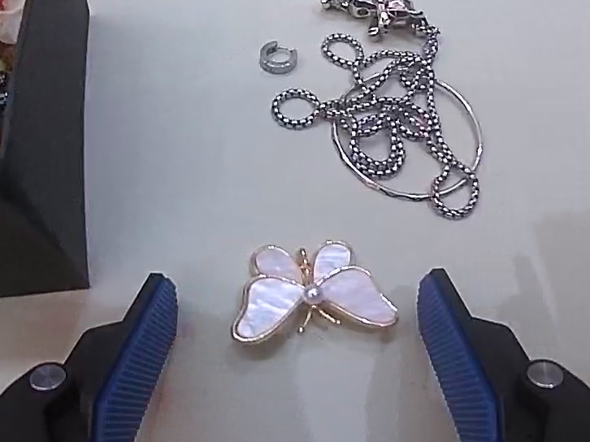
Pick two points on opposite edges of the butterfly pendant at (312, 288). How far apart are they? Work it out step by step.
True size: about 3.4 cm
Opposite edges: (242, 296), (374, 281)
Size in the image = sqrt((374 - 242)^2 + (296 - 281)^2) = 133 px
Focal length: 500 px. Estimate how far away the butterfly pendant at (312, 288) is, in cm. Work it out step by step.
Depth = focal length * true size / size in the image = 500 * 3.4 / 133 = 12.8 cm
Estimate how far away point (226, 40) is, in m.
0.181
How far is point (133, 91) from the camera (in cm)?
16.5
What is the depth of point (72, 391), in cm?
7.0
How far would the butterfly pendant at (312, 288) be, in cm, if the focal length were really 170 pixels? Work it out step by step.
Depth = focal length * true size / size in the image = 170 * 3.4 / 133 = 4.3 cm
